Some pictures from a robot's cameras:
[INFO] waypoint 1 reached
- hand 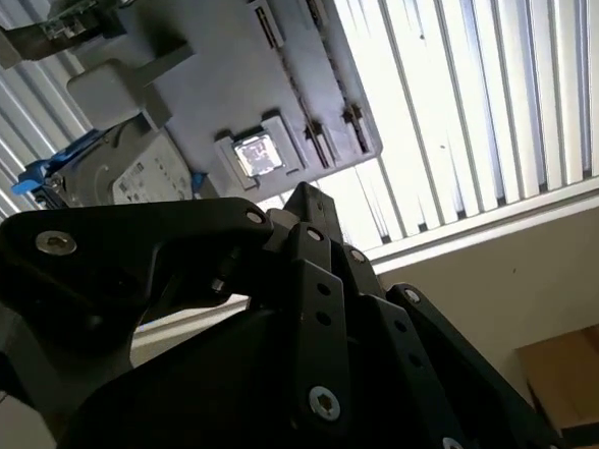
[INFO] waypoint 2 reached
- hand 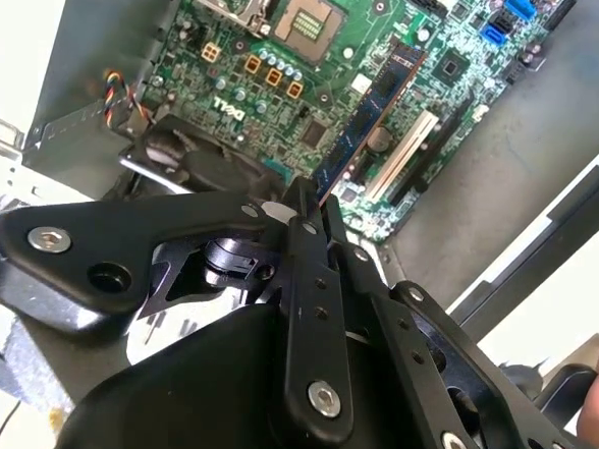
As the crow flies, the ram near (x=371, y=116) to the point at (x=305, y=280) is 7.8 centimetres.
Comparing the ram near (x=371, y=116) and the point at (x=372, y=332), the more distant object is the ram near (x=371, y=116).
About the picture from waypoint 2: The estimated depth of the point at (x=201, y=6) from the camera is 28.5 centimetres.
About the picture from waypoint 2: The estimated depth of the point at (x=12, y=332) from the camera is 6.8 centimetres.
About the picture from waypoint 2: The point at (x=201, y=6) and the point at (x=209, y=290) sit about 25.6 centimetres from each other.
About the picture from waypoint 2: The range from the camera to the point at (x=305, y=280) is 9.1 centimetres.
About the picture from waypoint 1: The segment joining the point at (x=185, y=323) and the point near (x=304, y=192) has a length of 38.9 centimetres.
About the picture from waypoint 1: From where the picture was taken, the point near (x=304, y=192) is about 14.8 centimetres away.
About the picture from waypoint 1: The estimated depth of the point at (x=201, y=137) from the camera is 35.5 centimetres.
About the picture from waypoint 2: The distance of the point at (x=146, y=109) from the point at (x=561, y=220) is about 27.2 centimetres.
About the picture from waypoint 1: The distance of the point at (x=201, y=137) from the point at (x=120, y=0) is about 13.0 centimetres.
